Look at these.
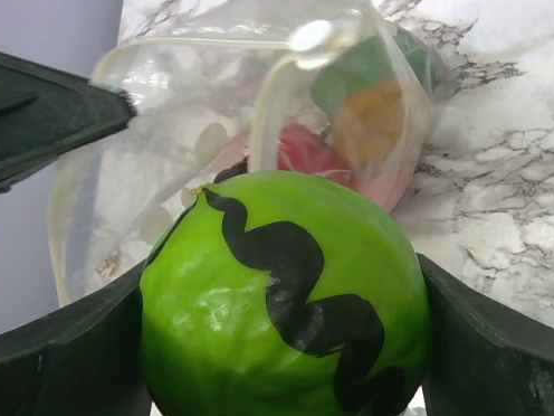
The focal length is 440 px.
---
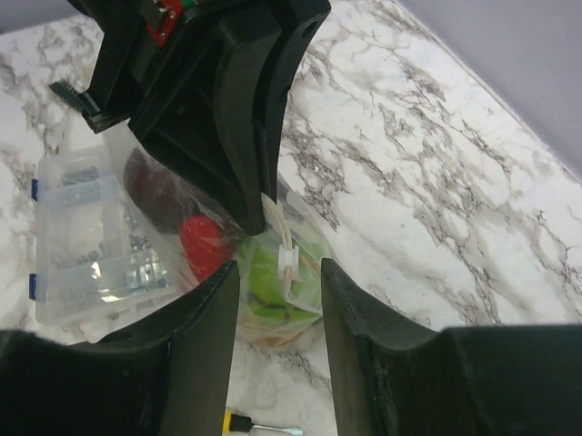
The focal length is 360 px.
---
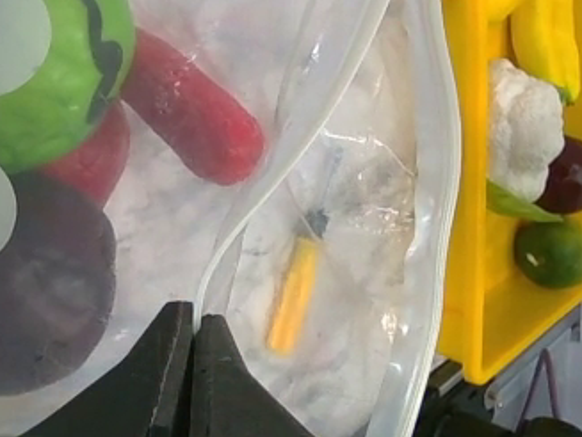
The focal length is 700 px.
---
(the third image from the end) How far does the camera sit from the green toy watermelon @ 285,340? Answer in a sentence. From where the picture was taken, the green toy watermelon @ 285,340 is about 8.5cm away.
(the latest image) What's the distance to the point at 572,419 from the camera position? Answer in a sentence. The point at 572,419 appears at a camera distance of 92.5cm.
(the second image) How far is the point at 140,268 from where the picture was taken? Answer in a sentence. The camera is separated from the point at 140,268 by 39.5cm.
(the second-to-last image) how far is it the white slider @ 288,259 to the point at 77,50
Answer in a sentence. The direct distance between the white slider @ 288,259 and the point at 77,50 works out to 58.5cm.
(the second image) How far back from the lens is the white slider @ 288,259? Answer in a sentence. The white slider @ 288,259 has a depth from the camera of 18.8cm.
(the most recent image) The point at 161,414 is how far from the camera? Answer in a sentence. Seen from the camera, the point at 161,414 lies at a depth of 8.7cm.
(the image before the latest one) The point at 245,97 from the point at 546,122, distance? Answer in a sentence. A string stretched from the point at 245,97 to the point at 546,122 would measure 52.8cm.
